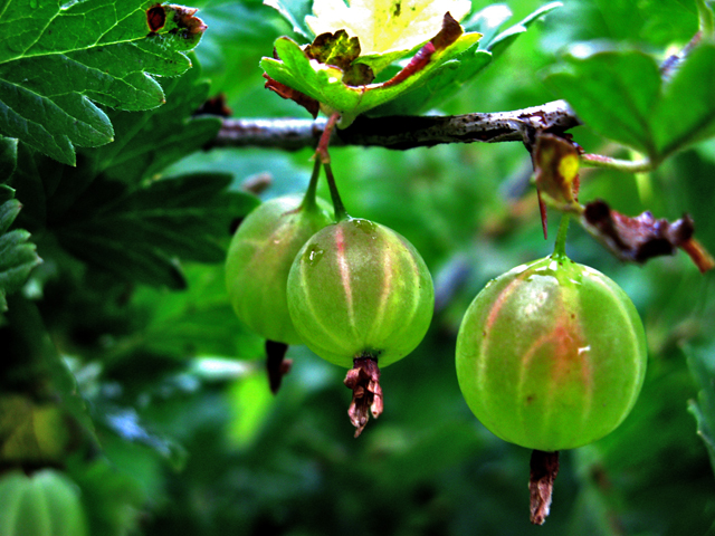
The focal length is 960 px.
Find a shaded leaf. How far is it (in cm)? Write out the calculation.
Pixel: (345, 94)
Edge pixels: (269, 76), (477, 40)
Span in the image = sqrt((477 - 269)^2 + (76 - 40)^2) = 211 px
True span ≈ 1.8 cm
Depth = focal length * true span / span in the image = 960 * 1.8 / 211 = 8.2 cm
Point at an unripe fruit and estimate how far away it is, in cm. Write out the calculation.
Pixel: (551, 355)
Edge pixels: (499, 436), (600, 273)
Span in the image = sqrt((600 - 499)^2 + (436 - 273)^2) = 192 px
True span ≈ 1.6 cm
Depth = focal length * true span / span in the image = 960 * 1.6 / 192 = 8.0 cm
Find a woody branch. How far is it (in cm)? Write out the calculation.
Pixel: (400, 131)
Edge pixels: (216, 137), (578, 121)
Span in the image = sqrt((578 - 216)^2 + (137 - 121)^2) = 362 px
True span ≈ 3.4 cm
Depth = focal length * true span / span in the image = 960 * 3.4 / 362 = 9.0 cm
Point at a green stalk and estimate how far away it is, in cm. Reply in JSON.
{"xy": [335, 195], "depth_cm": 9.1}
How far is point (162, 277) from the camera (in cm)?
11.2
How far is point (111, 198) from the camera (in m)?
0.103
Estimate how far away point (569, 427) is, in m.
0.081
